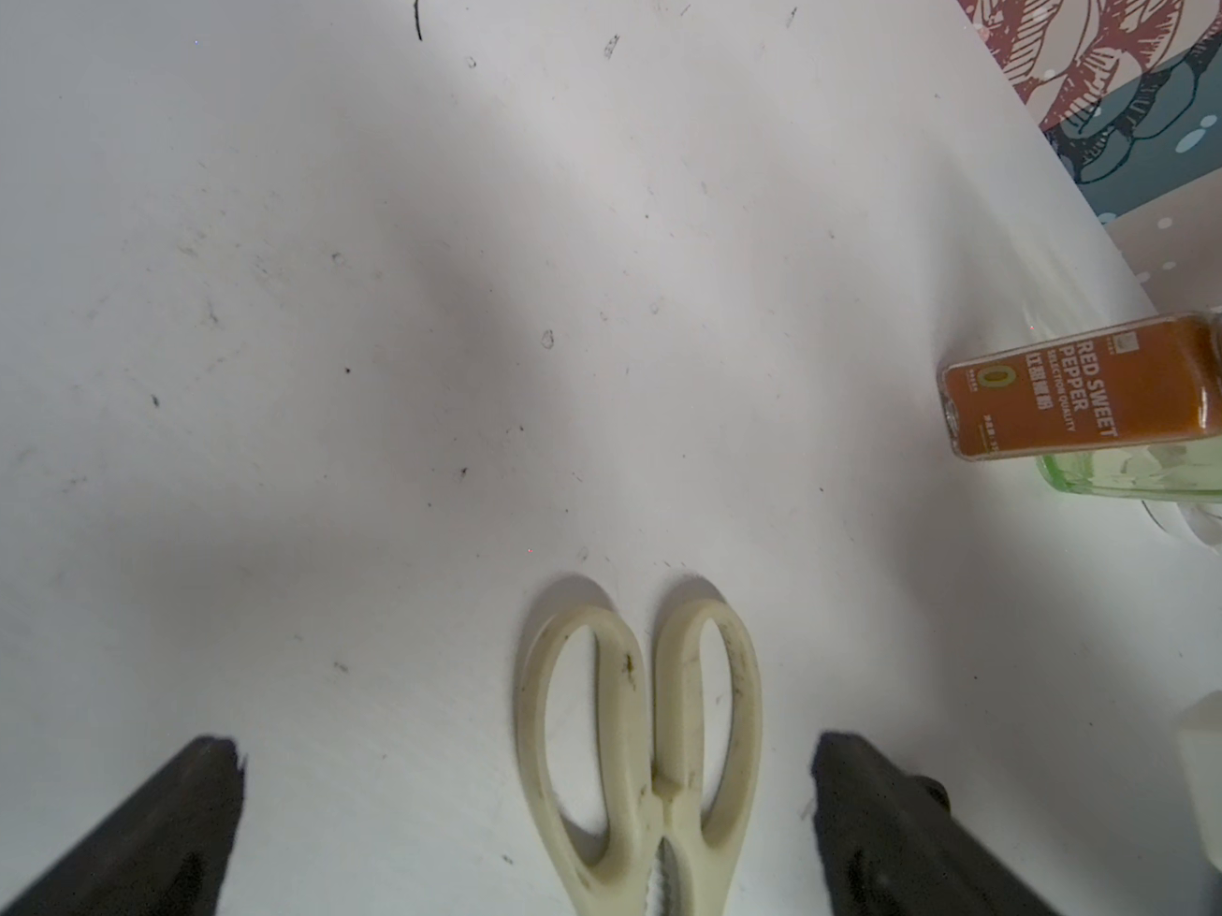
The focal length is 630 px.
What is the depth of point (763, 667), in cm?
21.2
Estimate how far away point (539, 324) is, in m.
0.192
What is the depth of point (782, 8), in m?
0.287
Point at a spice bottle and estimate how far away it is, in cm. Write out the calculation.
Location: (1172, 378)
Endpoints: (1125, 324), (1144, 442)
Span in the image = √((1144 − 1125)² + (442 − 324)²) = 120 px
Real span ≈ 4.2 cm
Distance = focal length × real span ÷ span in the image = 630 × 4.2 ÷ 120 = 22.1 cm
